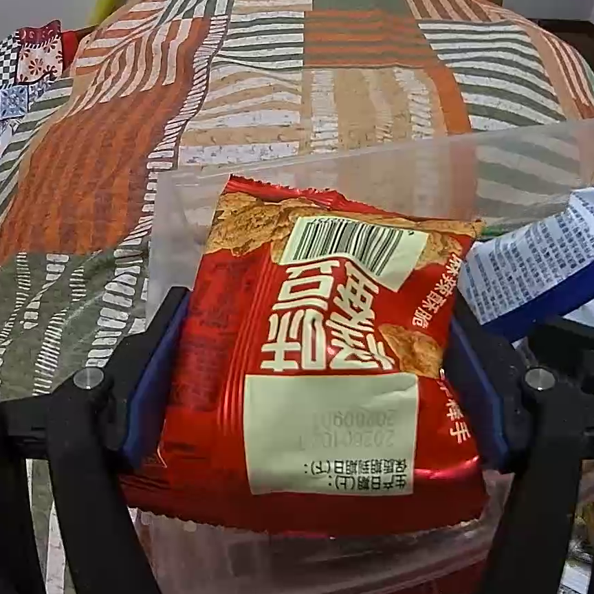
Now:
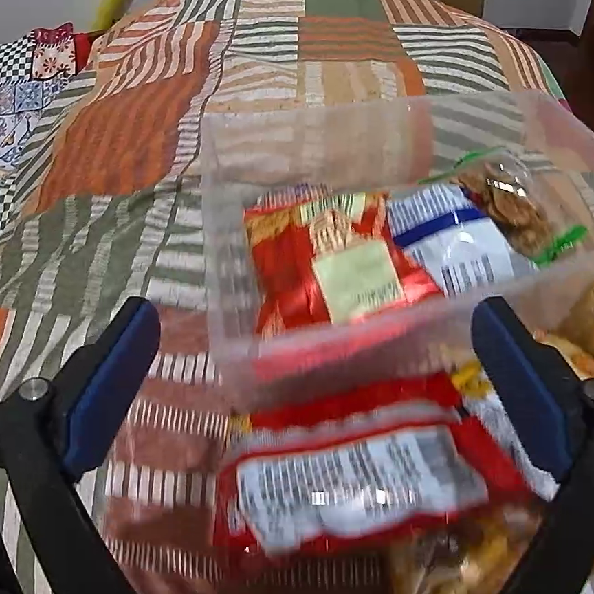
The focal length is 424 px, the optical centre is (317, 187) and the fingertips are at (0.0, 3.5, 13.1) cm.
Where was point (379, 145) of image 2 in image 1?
[409, 188]
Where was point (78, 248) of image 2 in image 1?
[28, 326]
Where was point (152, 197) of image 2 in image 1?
[112, 264]
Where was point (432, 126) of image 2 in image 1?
[476, 159]
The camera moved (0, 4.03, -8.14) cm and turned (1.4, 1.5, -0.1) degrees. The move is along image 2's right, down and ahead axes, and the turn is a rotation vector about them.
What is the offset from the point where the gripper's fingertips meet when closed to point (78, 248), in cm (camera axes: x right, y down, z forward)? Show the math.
Match in image 1: (28, 326)
Lens distortion: too large to triangulate
Depth by eye ≈ 26.3 cm
Right of the camera ≈ -17.0 cm
Down from the camera ≈ 4.3 cm
Offset = (right, down, depth) - fingertips = (-17.0, 4.3, 26.3) - (0.0, 3.5, 13.1) = (-17.0, 0.8, 13.2) cm
Between the fingers? no
